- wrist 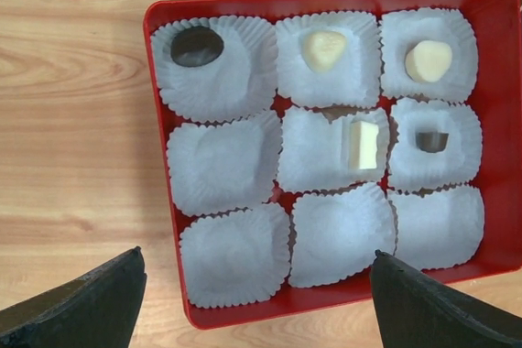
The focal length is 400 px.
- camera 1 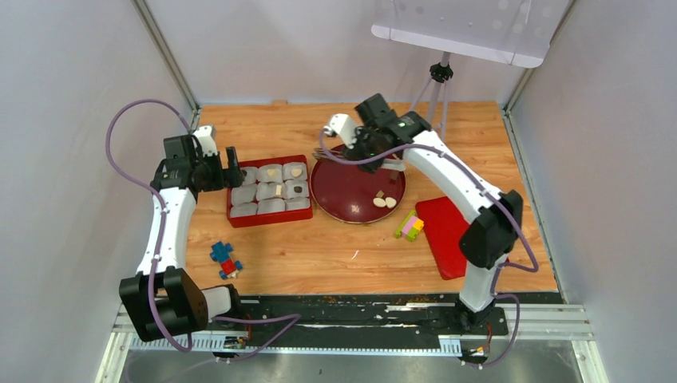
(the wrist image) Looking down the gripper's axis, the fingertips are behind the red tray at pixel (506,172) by 12.9 cm.
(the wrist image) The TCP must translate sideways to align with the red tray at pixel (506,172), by 18.6 cm right.
